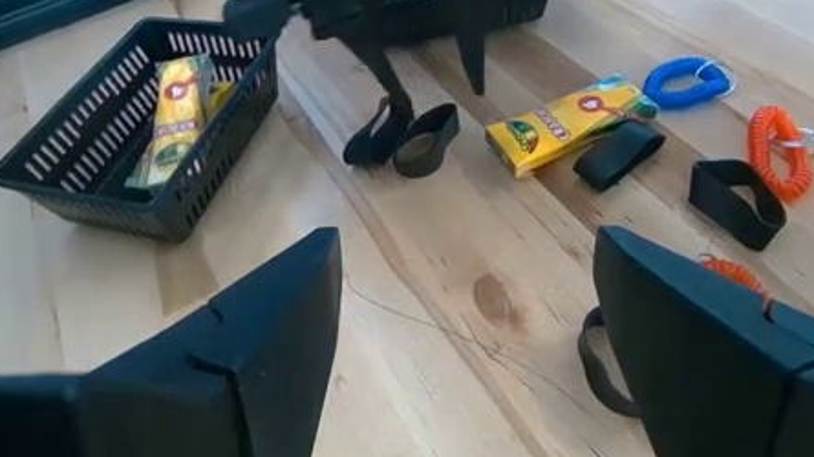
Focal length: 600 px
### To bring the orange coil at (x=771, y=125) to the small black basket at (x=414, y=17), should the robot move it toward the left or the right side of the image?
left

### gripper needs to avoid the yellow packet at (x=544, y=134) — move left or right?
left

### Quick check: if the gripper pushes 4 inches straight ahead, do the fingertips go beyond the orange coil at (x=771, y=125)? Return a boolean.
false

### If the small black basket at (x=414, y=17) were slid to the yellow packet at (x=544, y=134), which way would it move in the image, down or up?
down

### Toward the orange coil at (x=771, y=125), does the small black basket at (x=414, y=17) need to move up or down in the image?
down

